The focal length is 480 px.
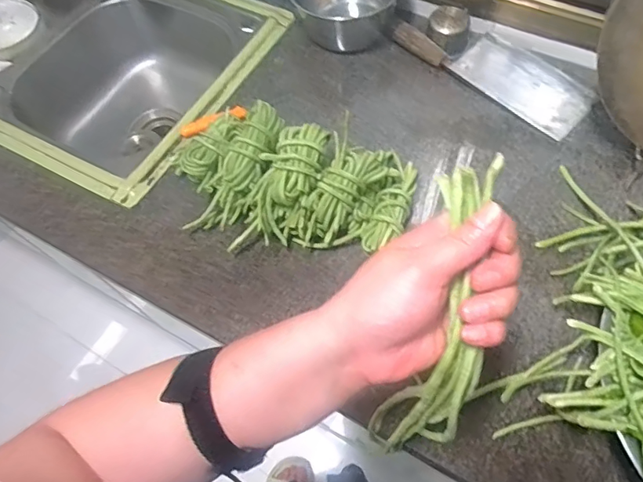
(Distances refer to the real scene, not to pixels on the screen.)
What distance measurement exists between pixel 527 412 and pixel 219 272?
382 millimetres

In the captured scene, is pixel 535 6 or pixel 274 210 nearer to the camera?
pixel 274 210

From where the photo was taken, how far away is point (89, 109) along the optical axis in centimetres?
91.2

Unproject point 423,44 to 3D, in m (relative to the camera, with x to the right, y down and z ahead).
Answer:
(0.157, -0.300, 0.724)

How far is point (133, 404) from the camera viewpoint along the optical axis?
0.308 m

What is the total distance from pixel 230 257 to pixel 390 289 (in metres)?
0.369

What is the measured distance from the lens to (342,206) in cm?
55.5

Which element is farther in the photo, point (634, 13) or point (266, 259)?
point (266, 259)

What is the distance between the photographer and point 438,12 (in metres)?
0.731

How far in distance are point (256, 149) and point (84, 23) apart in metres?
0.503

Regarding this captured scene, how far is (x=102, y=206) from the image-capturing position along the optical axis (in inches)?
25.49

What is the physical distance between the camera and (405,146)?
0.668 meters

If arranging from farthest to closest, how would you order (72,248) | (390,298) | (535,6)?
(535,6) > (72,248) > (390,298)

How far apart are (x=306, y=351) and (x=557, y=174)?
0.493 metres

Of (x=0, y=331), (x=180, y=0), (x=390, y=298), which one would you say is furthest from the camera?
(x=0, y=331)

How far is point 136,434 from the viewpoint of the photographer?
0.302 meters

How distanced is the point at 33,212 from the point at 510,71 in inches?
28.01

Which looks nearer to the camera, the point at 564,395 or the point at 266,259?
the point at 564,395

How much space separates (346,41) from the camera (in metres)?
0.775

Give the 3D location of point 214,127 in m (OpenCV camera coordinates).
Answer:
(-0.141, -0.150, 0.634)

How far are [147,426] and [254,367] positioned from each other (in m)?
0.083

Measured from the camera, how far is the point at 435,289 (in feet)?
0.835

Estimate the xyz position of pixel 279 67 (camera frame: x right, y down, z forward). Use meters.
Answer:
(-0.066, -0.276, 0.757)
